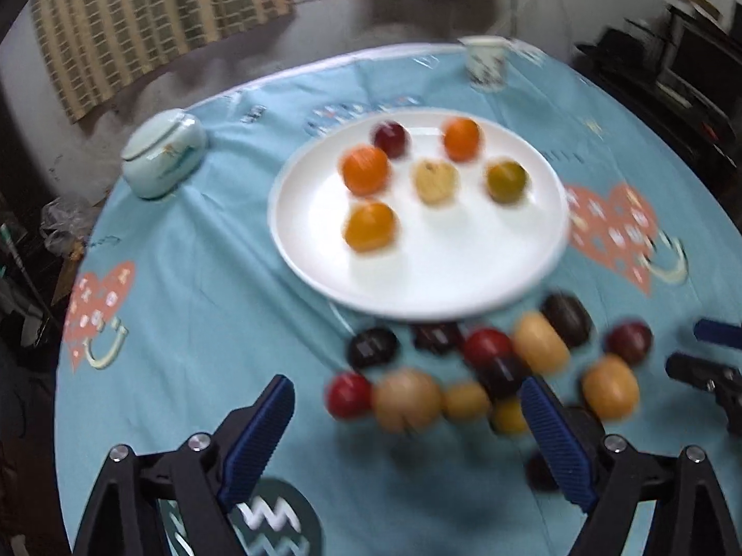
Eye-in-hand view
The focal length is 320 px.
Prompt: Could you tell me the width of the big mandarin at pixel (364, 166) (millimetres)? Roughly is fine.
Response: About 45 mm.

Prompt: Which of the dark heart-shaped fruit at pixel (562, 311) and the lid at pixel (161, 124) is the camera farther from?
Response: The lid.

